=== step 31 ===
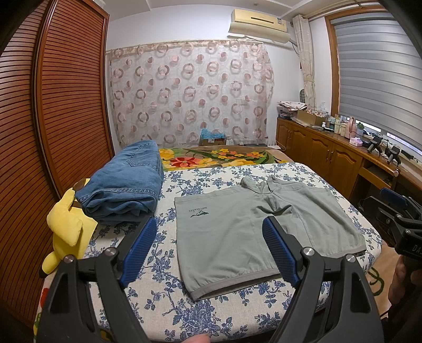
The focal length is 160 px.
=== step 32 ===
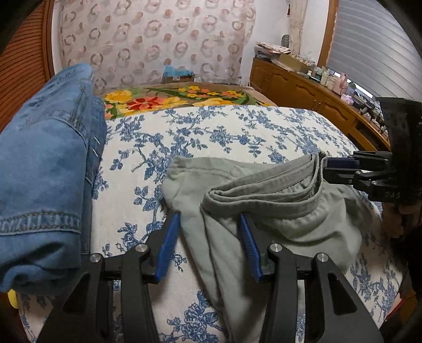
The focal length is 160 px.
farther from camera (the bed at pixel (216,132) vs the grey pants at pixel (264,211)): The bed.
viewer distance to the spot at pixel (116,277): 0.06 metres.
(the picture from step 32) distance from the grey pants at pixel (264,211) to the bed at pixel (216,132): 0.15 metres.
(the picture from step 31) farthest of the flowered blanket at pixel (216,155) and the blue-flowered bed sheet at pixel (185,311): The flowered blanket.
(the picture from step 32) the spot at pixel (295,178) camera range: 0.14 metres.
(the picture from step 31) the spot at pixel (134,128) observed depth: 2.01 metres.
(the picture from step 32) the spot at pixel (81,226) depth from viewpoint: 0.09 metres.
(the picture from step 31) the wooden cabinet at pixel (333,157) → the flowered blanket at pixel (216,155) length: 1.14 metres.
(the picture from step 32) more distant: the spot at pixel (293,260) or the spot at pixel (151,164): The spot at pixel (151,164).
